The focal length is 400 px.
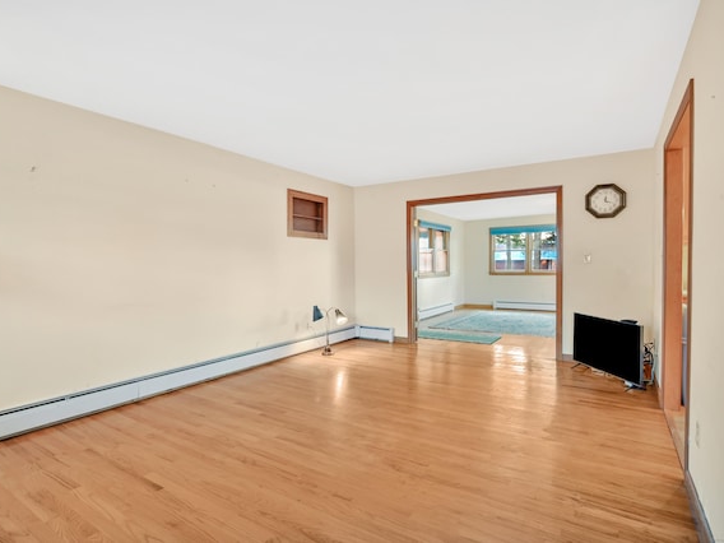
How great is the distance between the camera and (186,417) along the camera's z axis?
3.26m

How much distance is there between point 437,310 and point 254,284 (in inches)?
222

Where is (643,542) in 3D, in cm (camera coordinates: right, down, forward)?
(124, 120, 180)

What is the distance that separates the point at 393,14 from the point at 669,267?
2.98m

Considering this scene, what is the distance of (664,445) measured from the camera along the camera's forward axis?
2.80m

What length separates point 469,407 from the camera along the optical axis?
3.51 m

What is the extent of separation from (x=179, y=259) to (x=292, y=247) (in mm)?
1744

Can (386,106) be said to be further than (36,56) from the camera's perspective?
Yes

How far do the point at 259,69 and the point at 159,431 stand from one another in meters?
2.74

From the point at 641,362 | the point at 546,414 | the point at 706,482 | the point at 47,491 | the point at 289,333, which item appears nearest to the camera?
the point at 706,482

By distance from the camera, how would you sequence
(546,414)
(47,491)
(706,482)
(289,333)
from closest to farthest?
(706,482)
(47,491)
(546,414)
(289,333)

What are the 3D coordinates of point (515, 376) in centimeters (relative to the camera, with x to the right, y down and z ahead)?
(169, 116, 446)

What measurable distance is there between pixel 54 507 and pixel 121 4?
262 cm

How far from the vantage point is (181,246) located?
4036mm

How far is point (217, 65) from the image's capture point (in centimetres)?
261

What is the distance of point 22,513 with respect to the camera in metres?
1.98

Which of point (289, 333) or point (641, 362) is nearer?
point (641, 362)

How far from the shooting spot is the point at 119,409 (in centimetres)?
342

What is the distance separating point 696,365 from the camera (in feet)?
6.72

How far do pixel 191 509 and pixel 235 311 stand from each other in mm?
2784

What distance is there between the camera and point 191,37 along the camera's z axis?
2.28 metres

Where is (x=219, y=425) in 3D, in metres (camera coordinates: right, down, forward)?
(-1.13, 1.21, 3.10)

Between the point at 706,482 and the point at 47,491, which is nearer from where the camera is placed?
the point at 706,482
